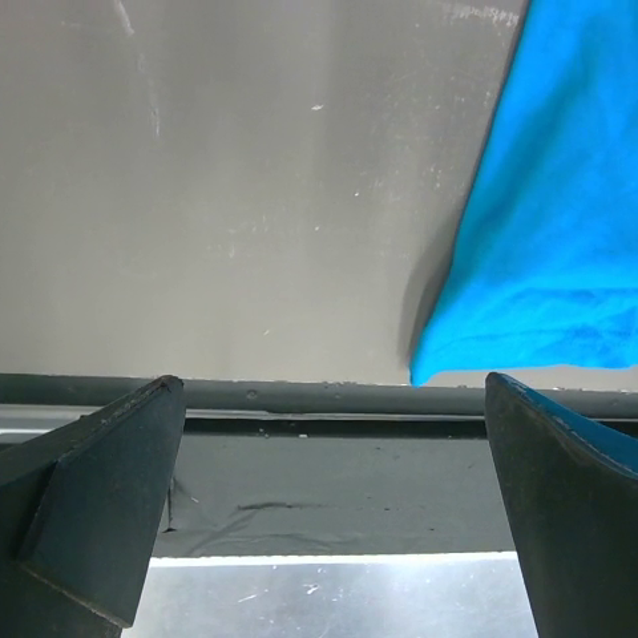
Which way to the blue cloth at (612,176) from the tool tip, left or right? right
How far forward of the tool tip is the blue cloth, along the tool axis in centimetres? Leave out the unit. 10.6
